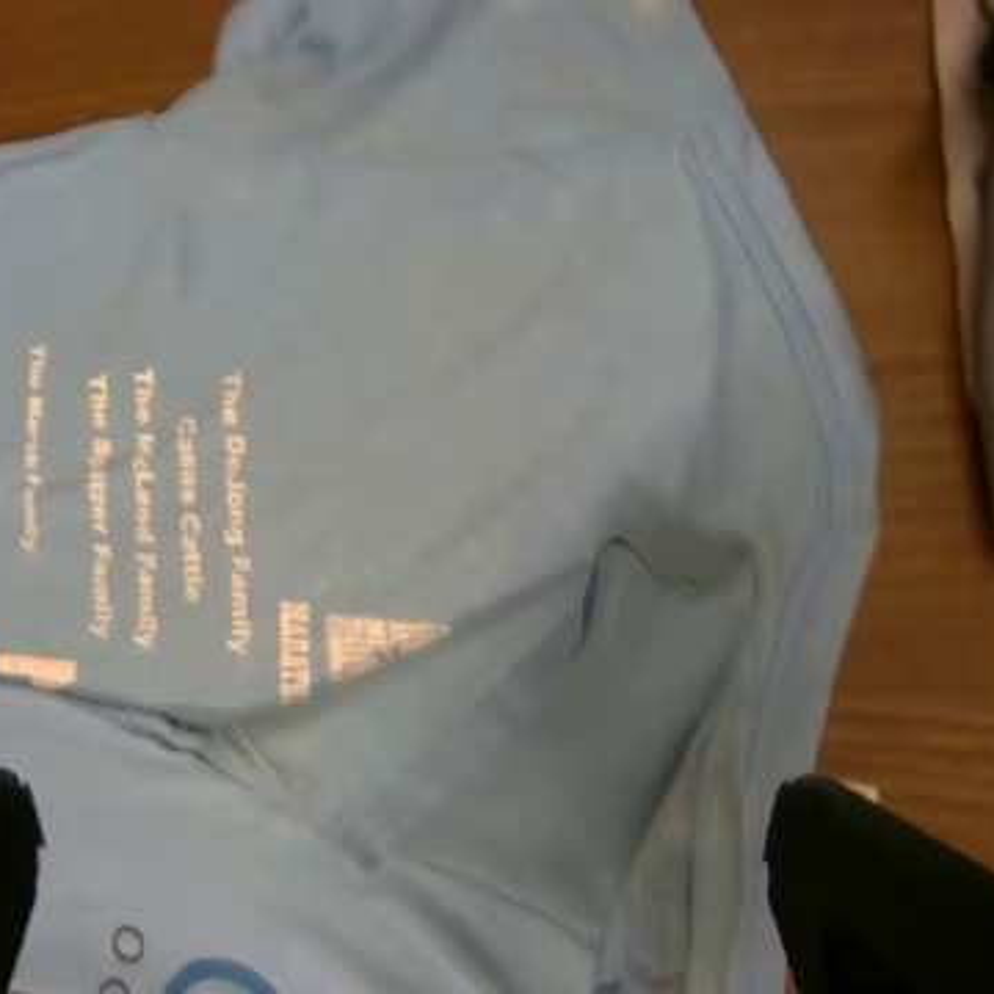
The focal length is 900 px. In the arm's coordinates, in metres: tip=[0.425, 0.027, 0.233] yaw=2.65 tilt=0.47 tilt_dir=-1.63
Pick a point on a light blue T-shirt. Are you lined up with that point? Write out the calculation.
Light blue T-shirt: at (233, 459)
Spot straight below the gripper: (540, 584)
Offset right in the picture: about -0.122 m
Offset up in the picture: about 0.046 m
Picture right, in the arm's axes = (cos(yaw), sin(yaw)) = (cos(2.65), sin(2.65)) = (-0.882, 0.472)
Picture up, in the arm's axes = (-sin(yaw), cos(yaw)) = (-0.472, -0.882)
Move = offset right * picture right + offset up * picture up = -0.122 * (-0.882, 0.472) + 0.046 * (-0.472, -0.882) = (0.086, -0.098) m
Goal = tip + move = (0.425, 0.027) + (0.086, -0.098) = (0.511, -0.071) m
Distance to move = sqrt(0.086^2 + (-0.098)^2) = 0.130 m
Lined up (within 0.02 m)? 0.130 >= 0.02, so no
